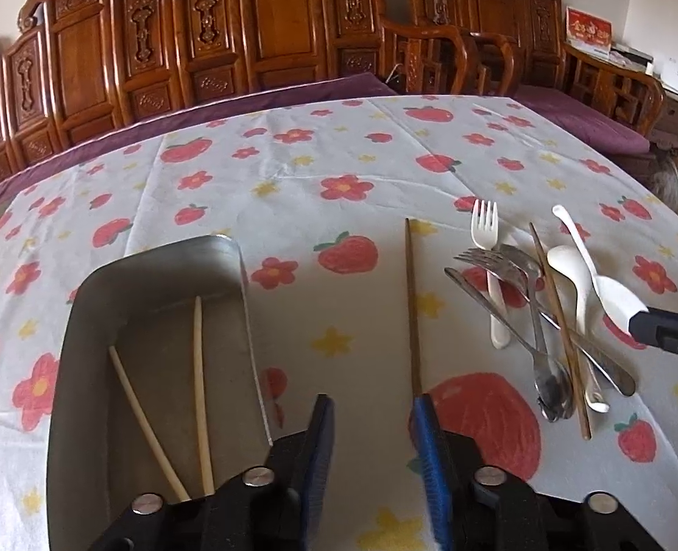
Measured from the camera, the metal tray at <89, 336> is twenty-one centimetres away.
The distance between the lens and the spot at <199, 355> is twenty-three centimetres.
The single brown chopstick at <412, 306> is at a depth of twenty-six centimetres.
